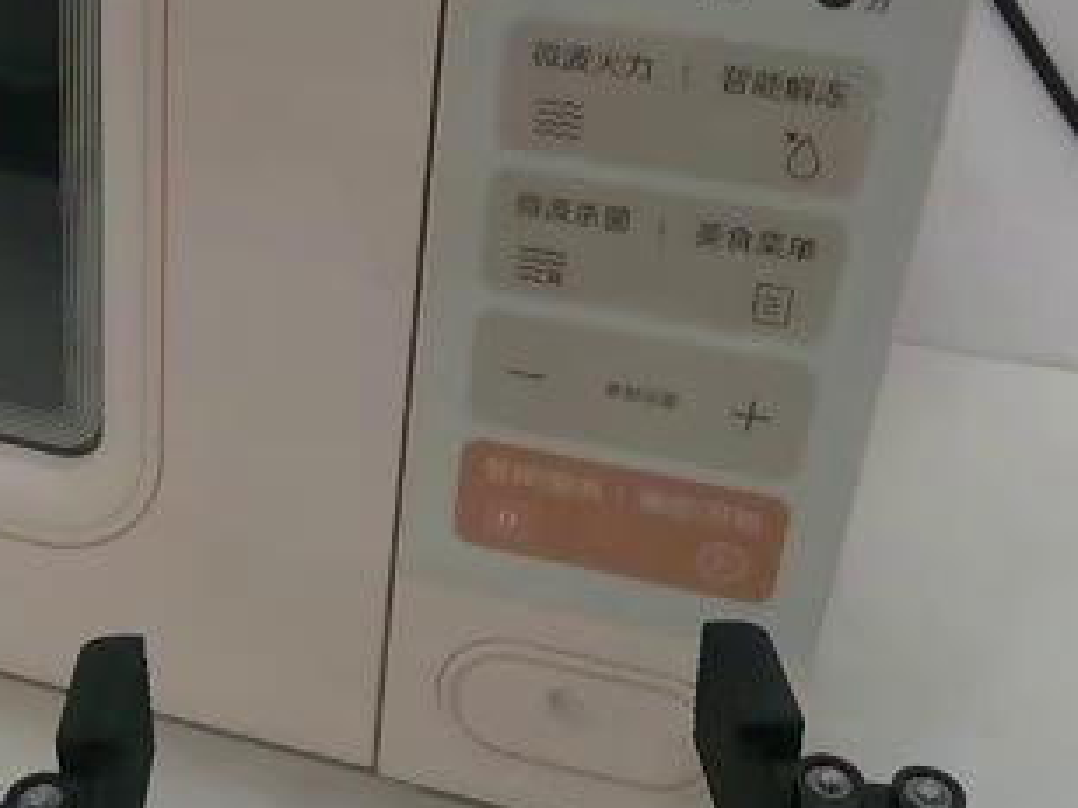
| length (the orange key) | 0.06 meters. |
| range to the orange key | 0.26 meters. |
| depth to the wide cream button | 0.27 meters. |
